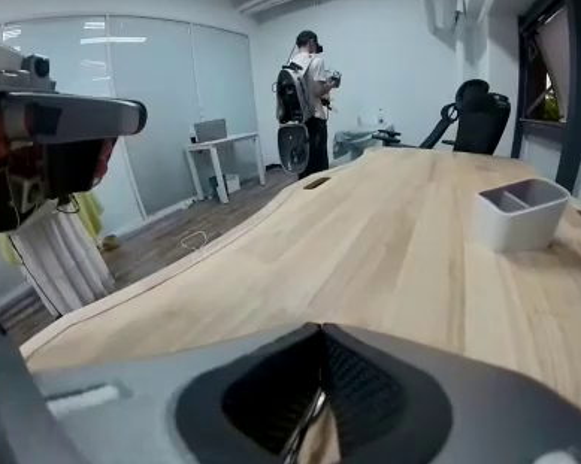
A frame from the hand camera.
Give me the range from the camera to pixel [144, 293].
28.3 cm
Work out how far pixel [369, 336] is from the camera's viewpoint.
9.4 cm
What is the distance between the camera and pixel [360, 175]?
63.4 cm
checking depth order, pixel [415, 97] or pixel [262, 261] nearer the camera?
pixel [262, 261]
